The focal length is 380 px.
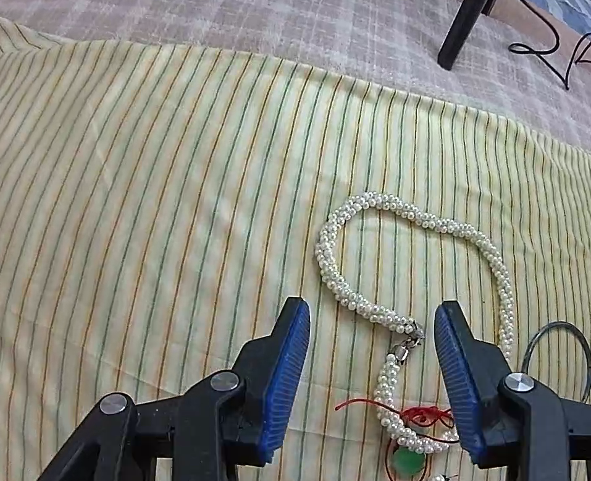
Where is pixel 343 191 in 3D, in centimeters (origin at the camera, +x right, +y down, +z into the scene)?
(2.5, -2.5, 19.7)

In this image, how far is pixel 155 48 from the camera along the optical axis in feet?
0.649

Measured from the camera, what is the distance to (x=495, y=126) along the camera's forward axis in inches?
9.27

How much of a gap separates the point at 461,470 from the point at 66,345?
0.197 m

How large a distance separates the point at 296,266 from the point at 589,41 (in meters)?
0.550

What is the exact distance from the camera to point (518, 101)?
26.2 centimetres

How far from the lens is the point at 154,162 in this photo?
0.178 metres

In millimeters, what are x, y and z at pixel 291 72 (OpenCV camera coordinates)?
(-5, -101, 214)

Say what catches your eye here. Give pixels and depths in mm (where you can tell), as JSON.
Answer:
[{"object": "twisted pearl necklace", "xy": [328, 268]}, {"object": "green pendant", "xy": [406, 466], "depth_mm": 154}]

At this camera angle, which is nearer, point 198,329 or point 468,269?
point 198,329

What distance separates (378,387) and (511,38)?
0.356 m

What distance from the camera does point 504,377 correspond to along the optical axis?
0.070 metres

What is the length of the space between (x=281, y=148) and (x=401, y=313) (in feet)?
0.342

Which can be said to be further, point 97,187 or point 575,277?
point 575,277

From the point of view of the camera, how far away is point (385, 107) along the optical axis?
0.738ft

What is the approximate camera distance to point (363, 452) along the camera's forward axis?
0.154m

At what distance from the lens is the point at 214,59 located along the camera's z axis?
206 mm

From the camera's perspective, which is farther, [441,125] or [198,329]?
[441,125]
